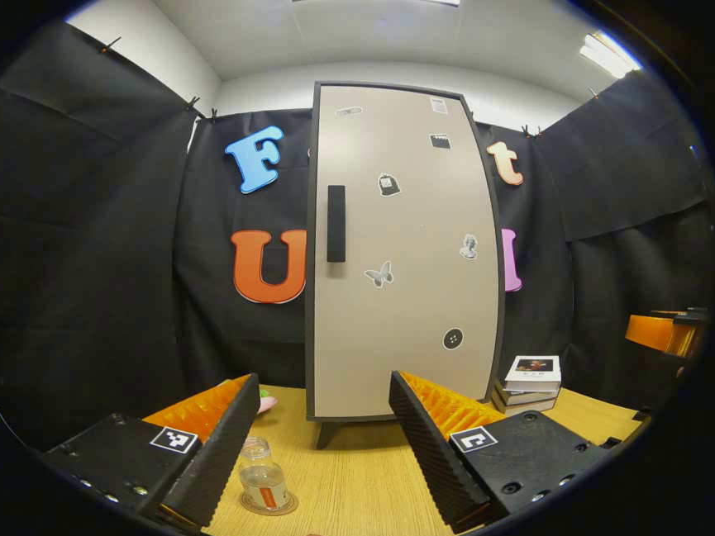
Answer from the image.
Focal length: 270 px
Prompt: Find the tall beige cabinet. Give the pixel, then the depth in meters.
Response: 404,250, 0.455 metres

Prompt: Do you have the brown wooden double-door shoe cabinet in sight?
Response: no

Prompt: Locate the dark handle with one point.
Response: 335,223

